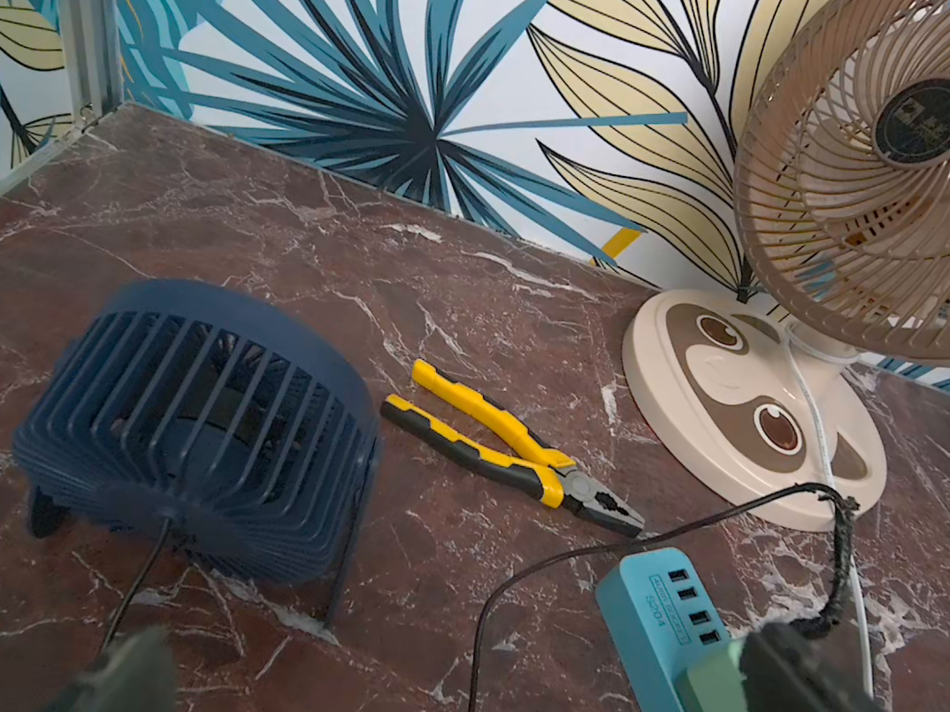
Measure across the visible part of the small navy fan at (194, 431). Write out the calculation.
True span: about 12.9 cm
Edges: (46, 386), (372, 486)
Apparent span = sqrt((372 - 46)^2 + (486 - 386)^2) = 341 px
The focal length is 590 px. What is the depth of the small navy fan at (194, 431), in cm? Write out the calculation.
Depth = focal length * true span / apparent span = 590 * 12.9 / 341 = 22.3 cm
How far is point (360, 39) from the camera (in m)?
0.52
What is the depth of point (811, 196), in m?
0.39
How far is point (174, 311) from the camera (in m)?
0.22
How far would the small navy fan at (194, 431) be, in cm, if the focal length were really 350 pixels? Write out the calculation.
Depth = focal length * true span / apparent span = 350 * 12.9 / 341 = 13.2 cm
